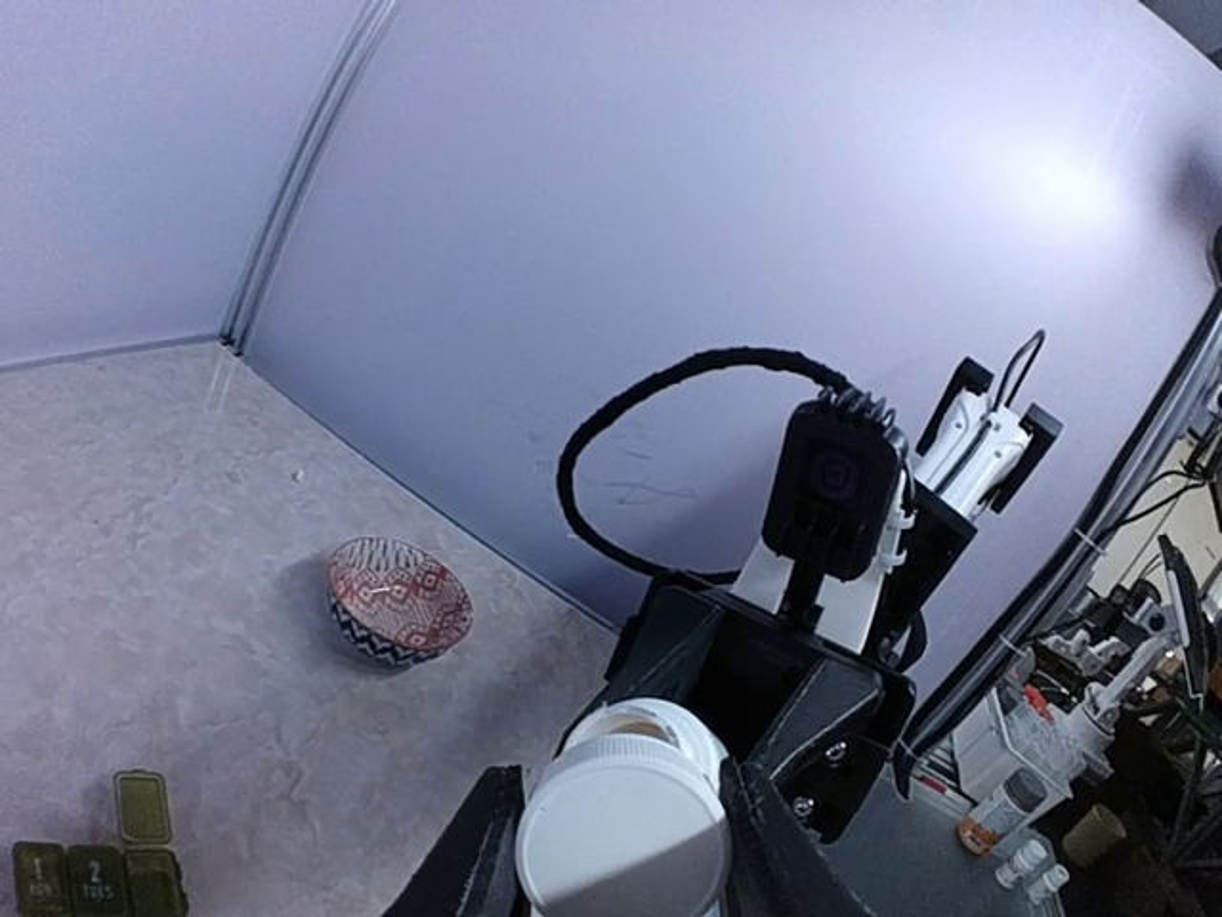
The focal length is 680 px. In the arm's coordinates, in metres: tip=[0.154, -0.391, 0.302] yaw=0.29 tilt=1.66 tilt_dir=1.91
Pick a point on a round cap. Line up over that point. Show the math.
Round cap: pixel (621, 831)
Going straight down, the gripper lands at: (621, 793)
Offset right in the image ≈ -0.005 m
Offset up in the image ≈ -0.017 m
Image right, in the arm's axes = (cos(yaw), sin(yaw)) = (cos(0.29), sin(0.29)) = (0.958, 0.286)
Image up, in the arm's axes = (-sin(yaw), cos(yaw)) = (-0.286, 0.958)
Move = offset right · image right + offset up · image up = -0.005 · (0.958, 0.286) + (-0.017) · (-0.286, 0.958) = (0.000, -0.018) m
New position = tip + move = (0.154, -0.391) + (0.000, -0.018) = (0.154, -0.409) m
Length of the move = √(0.000² + (-0.018)²) = 0.018 m
Lined up before the move (within 0.02 m)? 0.018 < 0.02, so yes
